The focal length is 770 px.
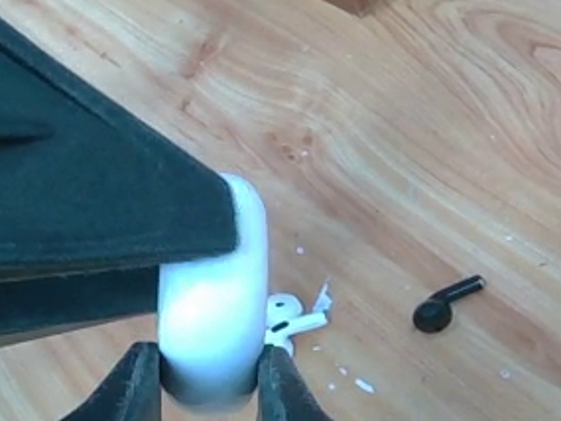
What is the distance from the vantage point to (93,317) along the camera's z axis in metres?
0.18

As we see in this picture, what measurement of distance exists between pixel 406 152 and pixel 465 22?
0.07m

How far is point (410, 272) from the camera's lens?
0.32m

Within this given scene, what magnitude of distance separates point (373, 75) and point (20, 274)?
11.02 inches

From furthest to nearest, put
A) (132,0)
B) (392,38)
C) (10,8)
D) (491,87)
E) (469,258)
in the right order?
1. (10,8)
2. (132,0)
3. (392,38)
4. (491,87)
5. (469,258)

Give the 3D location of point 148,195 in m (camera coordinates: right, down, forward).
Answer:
(-0.022, -0.002, 0.128)

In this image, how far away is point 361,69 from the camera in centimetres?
38.1

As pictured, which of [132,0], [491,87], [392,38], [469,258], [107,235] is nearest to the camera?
[107,235]

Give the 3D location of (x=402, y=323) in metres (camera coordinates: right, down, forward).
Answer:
(0.049, 0.046, 0.312)

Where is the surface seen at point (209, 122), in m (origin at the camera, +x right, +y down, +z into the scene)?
(-0.037, -0.045, 0.400)

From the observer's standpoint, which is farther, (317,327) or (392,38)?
(392,38)

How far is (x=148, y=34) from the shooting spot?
1.471 feet

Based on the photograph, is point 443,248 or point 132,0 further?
point 132,0

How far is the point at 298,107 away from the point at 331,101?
0.02 meters

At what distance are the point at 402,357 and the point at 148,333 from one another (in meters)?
0.12

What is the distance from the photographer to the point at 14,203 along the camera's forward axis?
0.409ft

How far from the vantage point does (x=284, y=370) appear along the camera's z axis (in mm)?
130

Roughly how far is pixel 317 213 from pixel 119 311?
0.18 meters

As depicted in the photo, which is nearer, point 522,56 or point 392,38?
point 522,56

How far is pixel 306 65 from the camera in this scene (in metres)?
0.40

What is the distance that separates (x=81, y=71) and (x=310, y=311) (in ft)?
0.72

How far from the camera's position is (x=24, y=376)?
14.32 inches

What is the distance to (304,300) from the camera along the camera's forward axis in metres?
0.33
